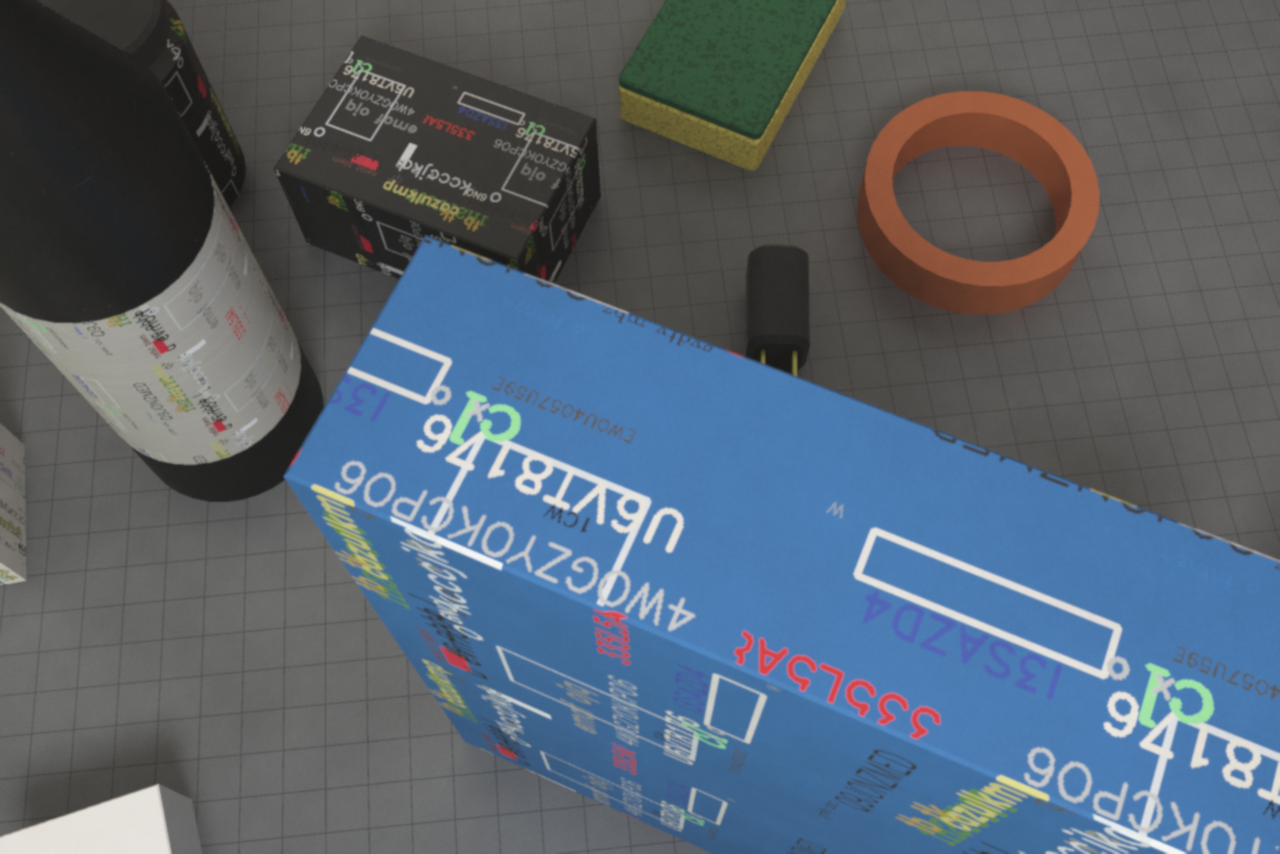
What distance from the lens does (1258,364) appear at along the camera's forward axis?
1.805ft

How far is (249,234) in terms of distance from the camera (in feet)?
1.902

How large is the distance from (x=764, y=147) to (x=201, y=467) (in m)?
0.276

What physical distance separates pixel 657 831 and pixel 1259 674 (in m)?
0.285

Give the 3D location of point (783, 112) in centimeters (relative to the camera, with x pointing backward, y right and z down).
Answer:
(-59.2, 6.5, -14.2)

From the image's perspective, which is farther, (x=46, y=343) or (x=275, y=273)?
(x=275, y=273)

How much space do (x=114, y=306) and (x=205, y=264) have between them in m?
0.032

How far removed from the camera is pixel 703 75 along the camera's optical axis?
57.7 cm

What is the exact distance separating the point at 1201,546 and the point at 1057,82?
1.390 ft

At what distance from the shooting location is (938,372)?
0.550 meters

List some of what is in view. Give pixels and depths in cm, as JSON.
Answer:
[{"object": "charger", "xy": [778, 307], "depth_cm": 52.6}, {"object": "box", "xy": [439, 166], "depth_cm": 52.5}]

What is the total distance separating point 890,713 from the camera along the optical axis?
8.95 inches

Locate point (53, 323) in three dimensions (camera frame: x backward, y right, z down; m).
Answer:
(-0.392, -0.175, -0.031)

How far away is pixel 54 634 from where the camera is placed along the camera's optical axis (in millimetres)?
507

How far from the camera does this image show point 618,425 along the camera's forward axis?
0.250m

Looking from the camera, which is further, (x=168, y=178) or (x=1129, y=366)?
(x=1129, y=366)

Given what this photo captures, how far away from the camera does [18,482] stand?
525 mm

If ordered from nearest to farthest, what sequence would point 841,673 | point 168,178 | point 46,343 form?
1. point 841,673
2. point 168,178
3. point 46,343
